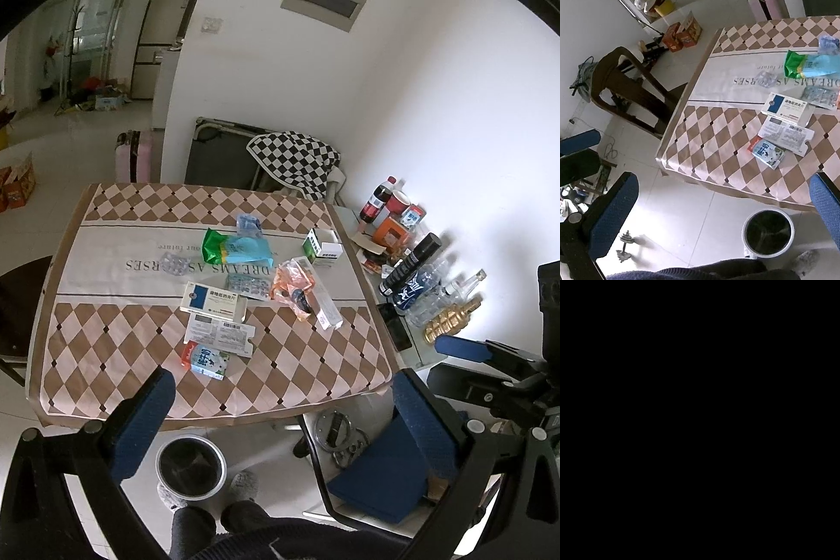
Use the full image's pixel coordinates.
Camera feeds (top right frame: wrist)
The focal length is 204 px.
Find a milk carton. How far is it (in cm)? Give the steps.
Position in the image: (767, 152)
Edge pixels: (759, 159), (771, 142)
Span in pixels = sqrt((771 - 759)^2 + (159 - 142)^2) = 21 px
Actual span: about 5.4 cm
Distance = focal length * actual span / span in pixels = 204 * 5.4 / 21 = 52.5 cm
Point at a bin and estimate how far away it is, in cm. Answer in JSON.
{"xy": [769, 233], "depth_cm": 96.0}
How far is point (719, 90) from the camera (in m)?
0.72
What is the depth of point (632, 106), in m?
2.35
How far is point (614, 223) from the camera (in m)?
0.08
